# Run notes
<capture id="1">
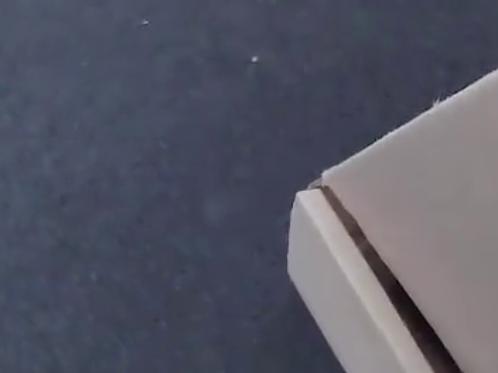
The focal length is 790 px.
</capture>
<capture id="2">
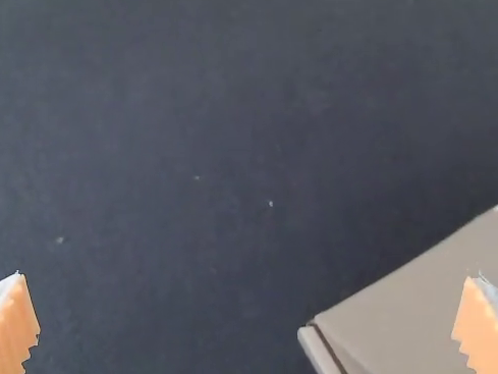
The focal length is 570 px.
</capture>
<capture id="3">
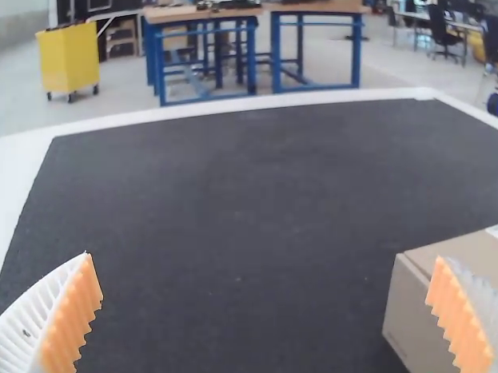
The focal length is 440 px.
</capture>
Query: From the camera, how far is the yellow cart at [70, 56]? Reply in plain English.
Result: Estimated at 421.0 centimeters.
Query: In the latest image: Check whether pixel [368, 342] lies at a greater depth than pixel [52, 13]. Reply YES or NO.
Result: NO
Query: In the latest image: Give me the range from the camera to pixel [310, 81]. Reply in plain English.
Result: I'd estimate 386.8 centimeters.
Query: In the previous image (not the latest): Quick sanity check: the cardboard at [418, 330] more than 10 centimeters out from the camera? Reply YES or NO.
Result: YES
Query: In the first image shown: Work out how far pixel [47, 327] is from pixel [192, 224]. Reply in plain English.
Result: Close to 6.5 centimeters.
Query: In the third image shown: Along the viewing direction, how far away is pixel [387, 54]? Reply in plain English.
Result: About 633.3 centimeters from the camera.
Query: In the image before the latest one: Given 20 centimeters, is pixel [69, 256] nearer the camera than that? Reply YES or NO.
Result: NO
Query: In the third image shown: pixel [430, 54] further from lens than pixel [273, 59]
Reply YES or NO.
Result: YES
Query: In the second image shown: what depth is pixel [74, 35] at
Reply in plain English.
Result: Its depth is about 39.5 centimeters.
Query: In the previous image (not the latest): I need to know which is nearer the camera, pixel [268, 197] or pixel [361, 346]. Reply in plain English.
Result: Pixel [361, 346] is closer.
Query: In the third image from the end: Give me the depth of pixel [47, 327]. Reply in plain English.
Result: 26.7 centimeters.
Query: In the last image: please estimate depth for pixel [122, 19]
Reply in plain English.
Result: About 601.2 centimeters from the camera.
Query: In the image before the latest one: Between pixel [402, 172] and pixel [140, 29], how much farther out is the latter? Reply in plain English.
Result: Pixel [140, 29] is farther by 5.6 centimeters.
